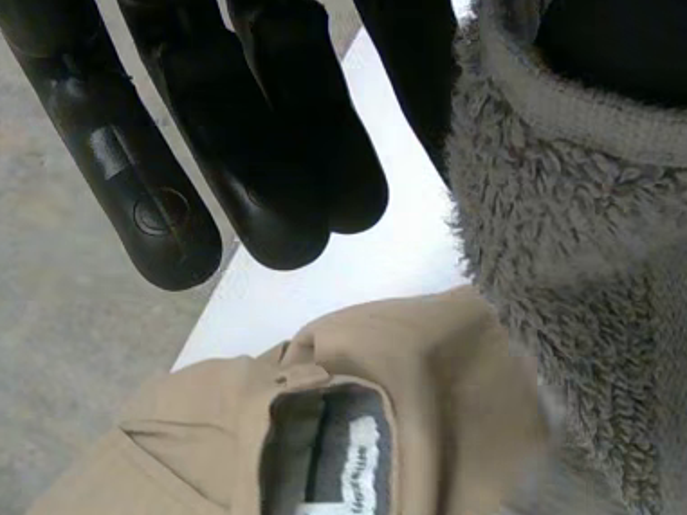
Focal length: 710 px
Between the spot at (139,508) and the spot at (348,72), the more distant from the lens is the spot at (348,72).
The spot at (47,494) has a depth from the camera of 35.1 centimeters.
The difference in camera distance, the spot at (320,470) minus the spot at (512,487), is 4.3 centimeters.
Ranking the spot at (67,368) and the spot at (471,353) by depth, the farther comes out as the spot at (67,368).
